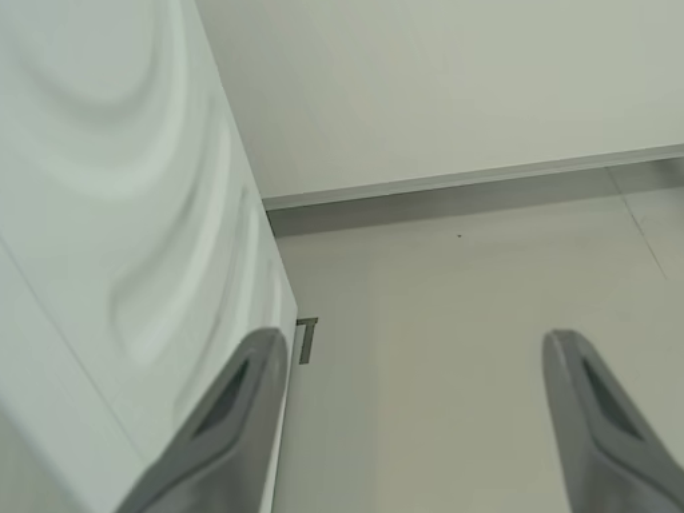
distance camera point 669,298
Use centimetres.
The distance between the camera and point 669,298 comes out to 72.8 centimeters.
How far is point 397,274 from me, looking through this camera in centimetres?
The estimated depth of point 397,274 from the camera is 89.2 centimeters.
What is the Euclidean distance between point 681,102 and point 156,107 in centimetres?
The actual distance between point 681,102 and point 156,107 is close to 65.0 centimeters.
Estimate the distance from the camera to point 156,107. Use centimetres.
The camera is separated from point 156,107 by 49.5 centimeters.
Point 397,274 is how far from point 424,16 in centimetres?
The actual distance between point 424,16 and point 397,274 is close to 31.6 centimeters.
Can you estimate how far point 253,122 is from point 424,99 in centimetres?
The segment joining point 424,99 and point 253,122 has a length of 21.7 centimeters.
